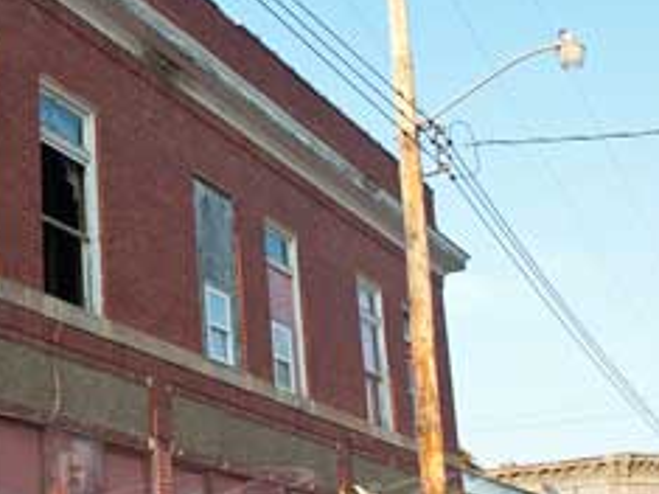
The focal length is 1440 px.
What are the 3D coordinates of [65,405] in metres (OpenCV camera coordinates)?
(-2.72, 1.64, 14.66)

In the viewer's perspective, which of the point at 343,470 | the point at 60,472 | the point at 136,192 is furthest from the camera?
the point at 343,470

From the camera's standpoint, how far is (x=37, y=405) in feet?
46.4

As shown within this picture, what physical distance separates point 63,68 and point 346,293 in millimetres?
8361

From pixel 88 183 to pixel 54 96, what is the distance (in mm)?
1072

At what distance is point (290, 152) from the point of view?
21.8 m

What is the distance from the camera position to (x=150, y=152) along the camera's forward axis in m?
17.6

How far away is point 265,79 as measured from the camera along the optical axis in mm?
21551

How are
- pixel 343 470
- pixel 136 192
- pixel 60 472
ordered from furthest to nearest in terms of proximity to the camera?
pixel 343 470
pixel 136 192
pixel 60 472

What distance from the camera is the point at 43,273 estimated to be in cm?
1488

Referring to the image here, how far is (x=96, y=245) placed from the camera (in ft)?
52.5

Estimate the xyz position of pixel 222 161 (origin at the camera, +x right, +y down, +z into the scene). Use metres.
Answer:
(-1.46, -1.17, 19.66)

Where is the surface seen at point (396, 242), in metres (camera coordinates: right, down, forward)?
(1.17, -0.07, 25.91)

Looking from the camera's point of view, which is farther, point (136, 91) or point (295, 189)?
point (295, 189)

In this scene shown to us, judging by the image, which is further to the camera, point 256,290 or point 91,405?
point 256,290

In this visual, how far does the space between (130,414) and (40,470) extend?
196 centimetres

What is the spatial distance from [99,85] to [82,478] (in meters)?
4.72

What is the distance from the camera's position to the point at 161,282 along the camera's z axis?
56.7 ft

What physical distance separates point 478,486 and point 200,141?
11306mm

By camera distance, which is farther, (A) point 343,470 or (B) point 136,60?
(A) point 343,470

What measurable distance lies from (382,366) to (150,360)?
8.43 metres

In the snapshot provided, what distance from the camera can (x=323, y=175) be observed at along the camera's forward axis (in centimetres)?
2289

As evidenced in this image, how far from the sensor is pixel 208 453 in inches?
693
